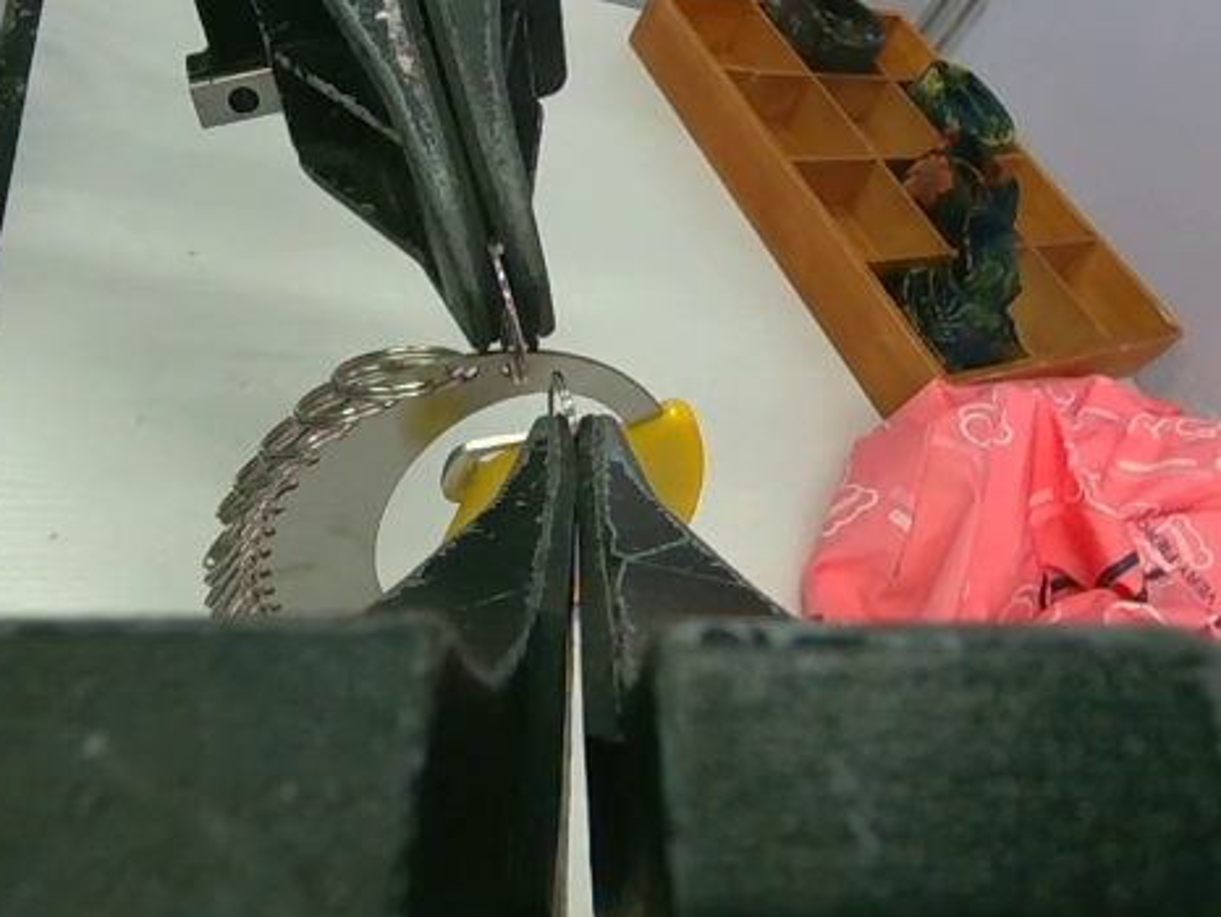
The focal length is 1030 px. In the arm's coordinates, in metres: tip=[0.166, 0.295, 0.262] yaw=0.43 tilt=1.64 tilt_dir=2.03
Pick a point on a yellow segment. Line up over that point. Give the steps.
Yellow segment: pixel (664, 438)
Spot straight below the gripper: (269, 883)
Gap right in the image ≈ 0.025 m
Gap up in the image ≈ 0.021 m
Image right, in the arm's axes = (cos(yaw), sin(yaw)) = (cos(0.43), sin(0.43)) = (0.909, 0.417)
Image up, in the arm's axes = (-sin(yaw), cos(yaw)) = (-0.417, 0.909)
Move = gap right · image right + gap up · image up = 0.025 · (0.909, 0.417) + 0.021 · (-0.417, 0.909) = (0.014, 0.030) m
Target = tip + move = (0.166, 0.295) + (0.014, 0.030) = (0.180, 0.325) m
Distance to move = √(0.014² + 0.030²) = 0.033 m
Already lined up (within 0.02 m)? 0.033 ≥ 0.02, so no
